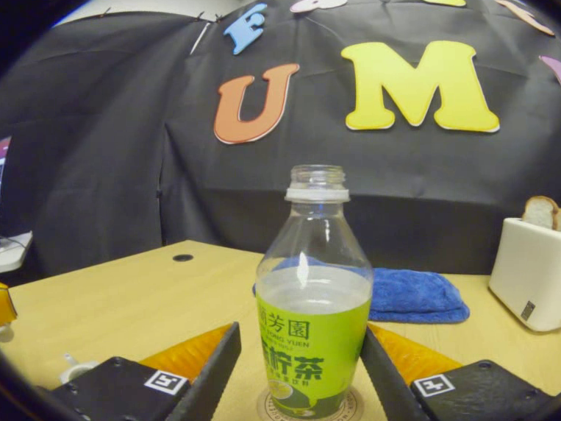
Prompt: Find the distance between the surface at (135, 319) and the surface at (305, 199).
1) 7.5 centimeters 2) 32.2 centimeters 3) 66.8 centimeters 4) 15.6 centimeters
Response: 2

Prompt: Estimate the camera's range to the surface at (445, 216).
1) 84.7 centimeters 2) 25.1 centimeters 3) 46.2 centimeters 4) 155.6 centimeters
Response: 3

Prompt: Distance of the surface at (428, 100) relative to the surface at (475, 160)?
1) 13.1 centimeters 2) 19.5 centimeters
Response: 2

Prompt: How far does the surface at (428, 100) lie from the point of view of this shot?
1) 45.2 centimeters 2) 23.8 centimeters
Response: 1

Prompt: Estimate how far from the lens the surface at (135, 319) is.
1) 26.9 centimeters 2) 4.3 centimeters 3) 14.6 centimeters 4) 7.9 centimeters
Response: 1

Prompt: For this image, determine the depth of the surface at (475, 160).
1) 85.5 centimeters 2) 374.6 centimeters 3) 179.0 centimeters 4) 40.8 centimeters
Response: 4

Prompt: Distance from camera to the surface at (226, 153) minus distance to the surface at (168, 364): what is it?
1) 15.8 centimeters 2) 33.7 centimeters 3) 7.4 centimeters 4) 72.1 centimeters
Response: 4

